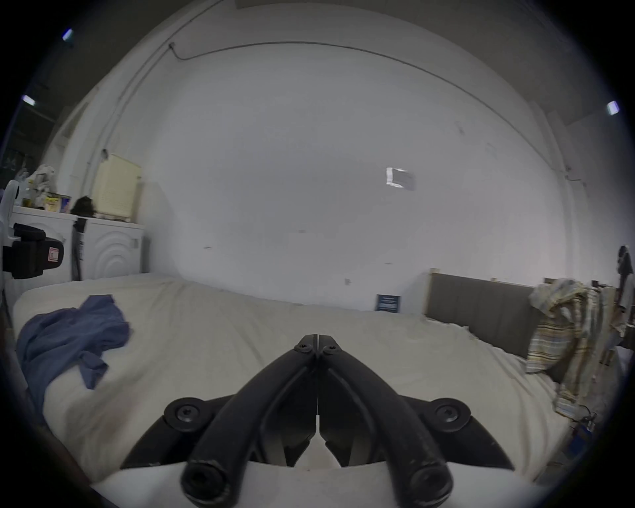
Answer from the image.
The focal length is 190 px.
Q: Compute the depth of pixel (254, 213) in camera coordinates. Measure in meters.
A: 1.186 metres
Q: what is the distance from camera to pixel (443, 179) minus the distance to pixel (332, 387)
Measure in meters.
A: 1.171 metres
Q: What depth does the camera see pixel (227, 143) at? Measure in meters.
A: 1.170 metres
Q: What's the z-distance of pixel (364, 379) from the camera? Measure in meters.
A: 0.065 metres
Q: What is the distance between pixel (254, 213) and pixel (387, 131), measured point to point? Measure in meters.
A: 1.214 metres
